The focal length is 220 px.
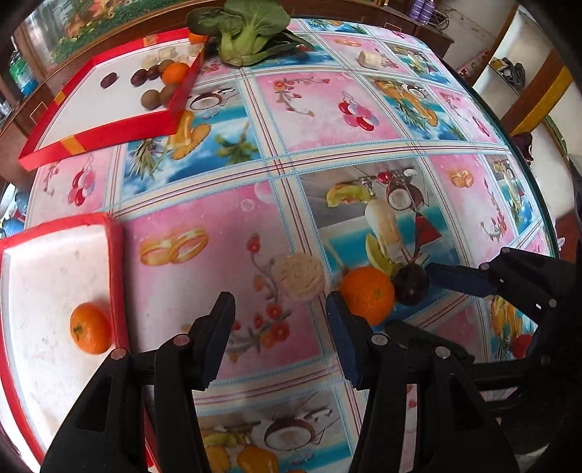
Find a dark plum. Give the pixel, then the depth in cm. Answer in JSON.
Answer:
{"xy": [411, 284], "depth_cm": 12.2}

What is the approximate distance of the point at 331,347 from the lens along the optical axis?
0.128m

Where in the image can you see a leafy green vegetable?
[247,31]

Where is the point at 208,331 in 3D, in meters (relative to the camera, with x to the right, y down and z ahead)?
(-0.029, 0.038, 0.083)

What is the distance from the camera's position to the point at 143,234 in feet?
0.471

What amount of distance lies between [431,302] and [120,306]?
8.57 inches

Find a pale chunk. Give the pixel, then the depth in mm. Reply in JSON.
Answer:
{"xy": [369, 58], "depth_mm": 220}

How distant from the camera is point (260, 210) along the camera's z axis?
0.153 meters

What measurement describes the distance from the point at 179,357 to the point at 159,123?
184 mm

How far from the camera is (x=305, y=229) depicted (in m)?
0.151

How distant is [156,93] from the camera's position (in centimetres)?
16.6

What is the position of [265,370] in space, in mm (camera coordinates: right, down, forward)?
(-9, 82, 121)

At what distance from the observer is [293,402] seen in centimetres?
11.5

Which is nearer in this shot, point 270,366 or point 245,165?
point 270,366

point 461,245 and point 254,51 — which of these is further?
point 254,51

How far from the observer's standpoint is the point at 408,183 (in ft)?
0.558

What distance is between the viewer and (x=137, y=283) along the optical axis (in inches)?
5.22

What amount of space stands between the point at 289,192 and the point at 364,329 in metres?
0.108

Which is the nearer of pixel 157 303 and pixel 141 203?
pixel 157 303

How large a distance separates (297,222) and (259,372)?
0.335ft
